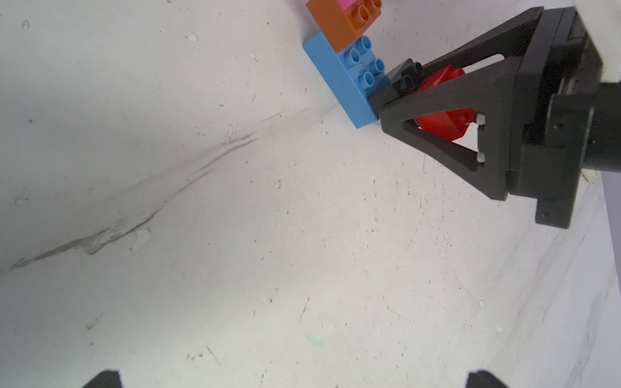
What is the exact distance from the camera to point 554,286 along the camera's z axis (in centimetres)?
41.0

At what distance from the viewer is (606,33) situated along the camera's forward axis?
0.14 metres

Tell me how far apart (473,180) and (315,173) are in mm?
88

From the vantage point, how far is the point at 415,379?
244 millimetres

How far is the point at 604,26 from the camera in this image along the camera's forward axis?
0.13 m

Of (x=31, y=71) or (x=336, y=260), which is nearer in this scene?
(x=31, y=71)

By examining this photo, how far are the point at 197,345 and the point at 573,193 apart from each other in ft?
0.57

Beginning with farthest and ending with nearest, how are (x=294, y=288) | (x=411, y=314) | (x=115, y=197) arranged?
1. (x=411, y=314)
2. (x=294, y=288)
3. (x=115, y=197)

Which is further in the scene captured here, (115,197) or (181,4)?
(181,4)

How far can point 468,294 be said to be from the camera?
0.985 ft

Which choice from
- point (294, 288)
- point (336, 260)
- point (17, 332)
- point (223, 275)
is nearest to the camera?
point (17, 332)

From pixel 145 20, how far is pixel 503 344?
0.36 metres

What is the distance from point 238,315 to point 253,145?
8.3cm

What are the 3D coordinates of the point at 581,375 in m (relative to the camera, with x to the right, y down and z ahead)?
(0.321, 0.203, 0.424)

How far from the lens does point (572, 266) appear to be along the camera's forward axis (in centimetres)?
45.5

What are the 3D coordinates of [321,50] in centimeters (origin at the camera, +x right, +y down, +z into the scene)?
(0.6, -8.3, 21.5)

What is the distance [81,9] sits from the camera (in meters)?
0.15

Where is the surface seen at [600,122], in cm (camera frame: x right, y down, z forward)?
(12.1, -2.8, 14.9)

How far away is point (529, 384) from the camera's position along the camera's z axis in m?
0.34

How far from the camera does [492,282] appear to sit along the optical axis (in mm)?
325

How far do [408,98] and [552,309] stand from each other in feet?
1.11

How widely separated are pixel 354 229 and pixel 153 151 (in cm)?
12.9
